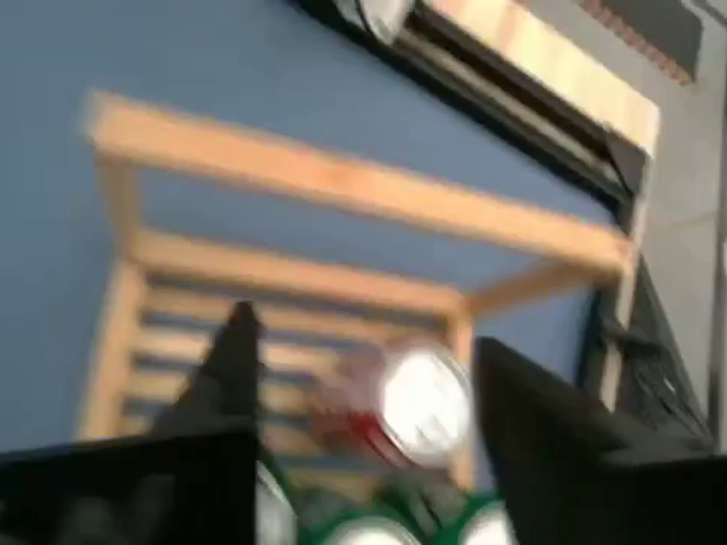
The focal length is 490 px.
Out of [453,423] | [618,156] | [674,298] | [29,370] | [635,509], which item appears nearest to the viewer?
[635,509]

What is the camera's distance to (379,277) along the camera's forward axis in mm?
348

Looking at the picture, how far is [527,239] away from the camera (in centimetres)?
22.5

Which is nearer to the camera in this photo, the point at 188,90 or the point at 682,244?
the point at 188,90

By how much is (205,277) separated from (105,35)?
19.2 cm

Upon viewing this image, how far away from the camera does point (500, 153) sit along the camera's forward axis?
0.453 m

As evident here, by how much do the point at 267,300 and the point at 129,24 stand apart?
227 mm

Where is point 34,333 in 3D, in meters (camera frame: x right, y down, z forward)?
(-0.192, 0.036, 0.285)

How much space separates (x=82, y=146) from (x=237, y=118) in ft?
0.348

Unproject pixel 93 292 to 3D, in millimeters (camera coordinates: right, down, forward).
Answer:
(-167, 13, 302)

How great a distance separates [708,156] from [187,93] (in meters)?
2.320

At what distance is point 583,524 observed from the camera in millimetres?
64

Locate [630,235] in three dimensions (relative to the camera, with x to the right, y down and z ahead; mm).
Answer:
(258, -36, 468)

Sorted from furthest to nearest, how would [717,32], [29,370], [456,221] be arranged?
[717,32] → [29,370] → [456,221]

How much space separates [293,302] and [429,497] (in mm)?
154

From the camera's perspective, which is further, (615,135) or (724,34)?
(724,34)

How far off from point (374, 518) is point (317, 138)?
0.280 m

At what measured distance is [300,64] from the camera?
401mm

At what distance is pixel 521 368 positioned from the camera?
0.285ft

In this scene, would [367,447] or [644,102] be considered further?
[644,102]

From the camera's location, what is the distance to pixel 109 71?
34.2 centimetres

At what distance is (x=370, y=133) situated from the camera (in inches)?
16.02

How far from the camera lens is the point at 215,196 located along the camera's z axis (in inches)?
13.59
